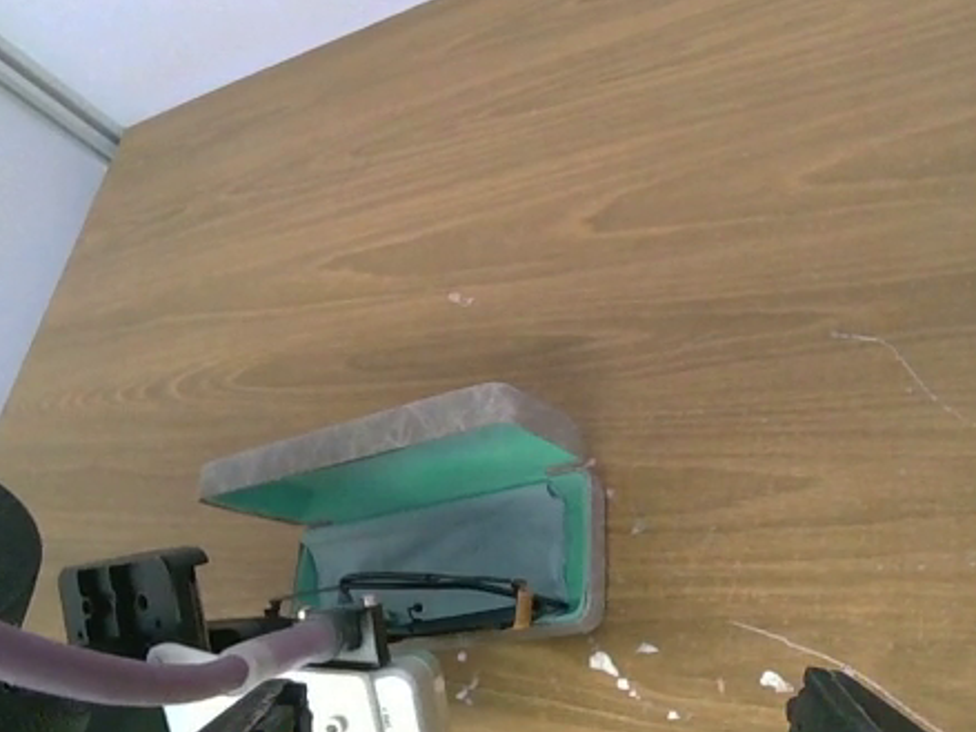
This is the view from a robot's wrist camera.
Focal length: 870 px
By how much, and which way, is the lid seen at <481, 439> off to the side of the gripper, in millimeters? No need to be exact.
26 mm to the left
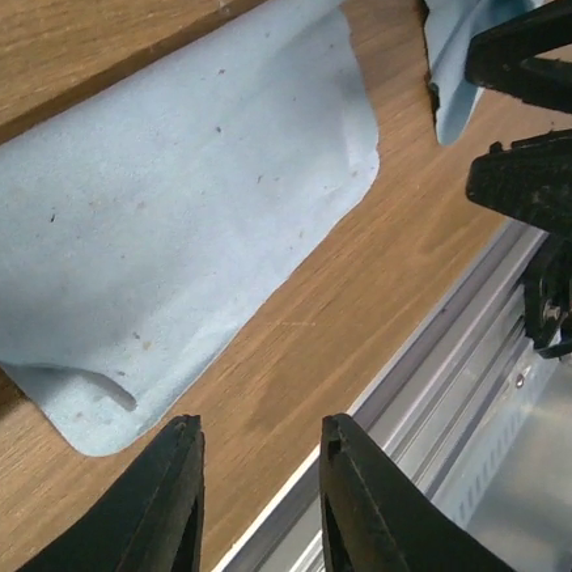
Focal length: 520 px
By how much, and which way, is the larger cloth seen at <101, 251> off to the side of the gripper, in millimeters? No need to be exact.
35 mm to the left
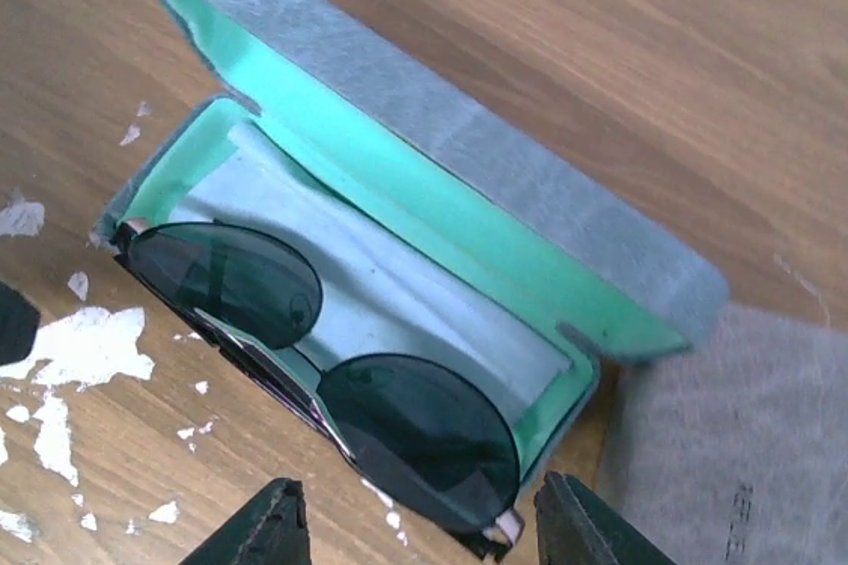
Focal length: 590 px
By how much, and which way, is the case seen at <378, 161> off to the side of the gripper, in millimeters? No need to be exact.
13 mm to the left
